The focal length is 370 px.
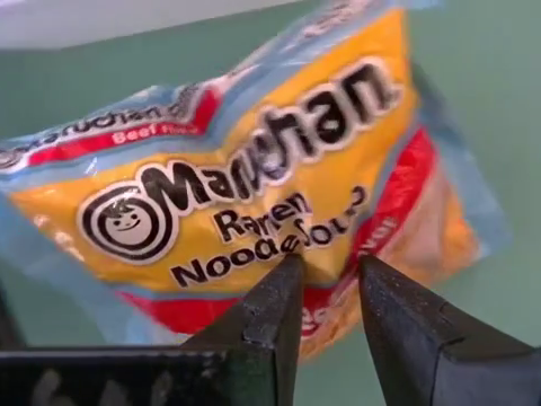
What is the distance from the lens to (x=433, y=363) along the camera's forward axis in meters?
0.058

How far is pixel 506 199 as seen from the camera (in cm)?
13.4

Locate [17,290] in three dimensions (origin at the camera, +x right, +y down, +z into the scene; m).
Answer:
(-0.110, 0.038, 0.166)

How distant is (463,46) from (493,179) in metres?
0.050

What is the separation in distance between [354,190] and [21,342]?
0.163m

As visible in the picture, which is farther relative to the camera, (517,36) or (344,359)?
(344,359)

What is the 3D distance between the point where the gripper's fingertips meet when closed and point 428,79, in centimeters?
7.6

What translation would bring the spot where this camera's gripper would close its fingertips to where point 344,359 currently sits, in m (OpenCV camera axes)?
(0.015, 0.052, 0.056)

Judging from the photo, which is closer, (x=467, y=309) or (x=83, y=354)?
(x=83, y=354)

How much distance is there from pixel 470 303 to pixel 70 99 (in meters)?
0.180

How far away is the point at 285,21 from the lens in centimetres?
12.5

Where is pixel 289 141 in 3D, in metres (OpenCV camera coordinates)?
(0.005, -0.017, 0.102)

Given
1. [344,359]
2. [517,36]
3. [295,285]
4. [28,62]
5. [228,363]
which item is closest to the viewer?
[228,363]

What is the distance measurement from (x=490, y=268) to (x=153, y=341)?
13.5cm

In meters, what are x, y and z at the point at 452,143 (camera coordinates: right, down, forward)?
(0.067, -0.022, 0.130)

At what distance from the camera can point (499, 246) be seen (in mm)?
140

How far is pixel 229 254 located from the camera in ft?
0.372

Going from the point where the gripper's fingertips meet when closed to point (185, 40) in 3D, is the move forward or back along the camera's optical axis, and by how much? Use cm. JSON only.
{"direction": "forward", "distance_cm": 2.3}

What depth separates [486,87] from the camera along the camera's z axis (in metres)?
0.124

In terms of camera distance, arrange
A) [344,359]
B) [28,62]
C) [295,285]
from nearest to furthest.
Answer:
[295,285] → [28,62] → [344,359]

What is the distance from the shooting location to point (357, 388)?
16.6cm

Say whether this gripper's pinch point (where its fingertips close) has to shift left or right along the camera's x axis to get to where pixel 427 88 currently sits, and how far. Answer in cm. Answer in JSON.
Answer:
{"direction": "right", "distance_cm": 3.7}

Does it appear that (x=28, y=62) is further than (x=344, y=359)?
No

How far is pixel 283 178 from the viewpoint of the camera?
0.341 ft

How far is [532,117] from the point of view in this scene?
125 millimetres

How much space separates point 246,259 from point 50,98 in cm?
9.8

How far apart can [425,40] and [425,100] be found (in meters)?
0.020
